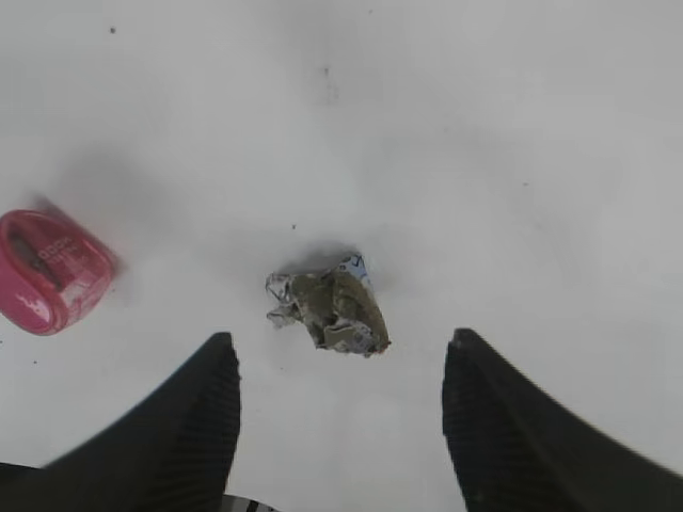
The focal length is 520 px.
Estimate, in the real 3D scene, the distance from the surface at <471, 360> to the surface at <476, 450>. Answer: approximately 1.6cm
distance from the surface at <252, 457> to the surface at <489, 159>? Answer: approximately 16.3cm
From where this photo was taken, how far away is the surface at <189, 396>? Answer: approximately 8.8cm
which is nearer, the surface at <489, 159> or the surface at <471, 360> Answer: the surface at <471, 360>
How far back from the lens is the surface at <252, 457>? Answer: approximately 23.4cm
In this photo, does the surface at <476, 450> lie less than 20cm from the point the shot was taken from? Reply YES or NO. Answer: YES
What distance is there between the surface at <205, 406> and the surface at <189, 396>? Answer: approximately 0.5cm
